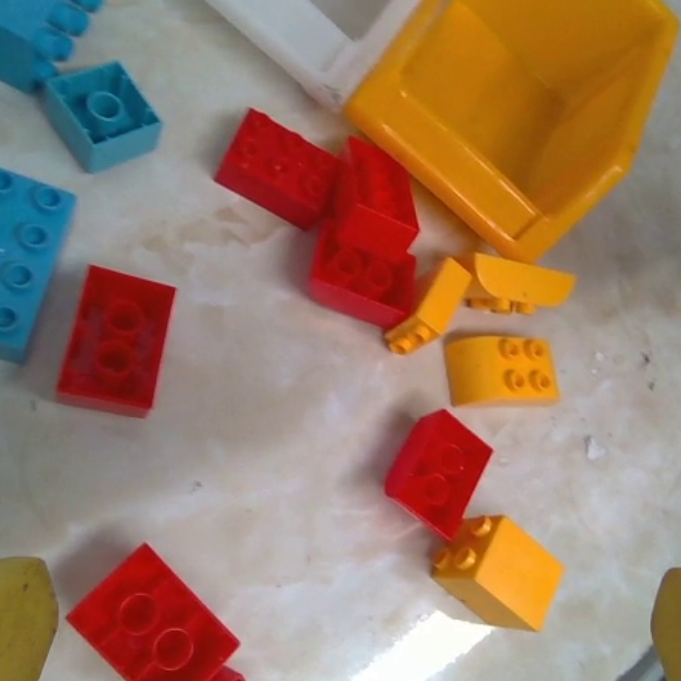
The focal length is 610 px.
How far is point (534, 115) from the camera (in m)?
0.385
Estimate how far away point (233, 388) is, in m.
0.250
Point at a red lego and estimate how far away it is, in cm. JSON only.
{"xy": [143, 620], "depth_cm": 19.4}
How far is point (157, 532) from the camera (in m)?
0.222
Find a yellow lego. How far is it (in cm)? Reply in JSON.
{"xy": [494, 568], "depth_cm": 24.5}
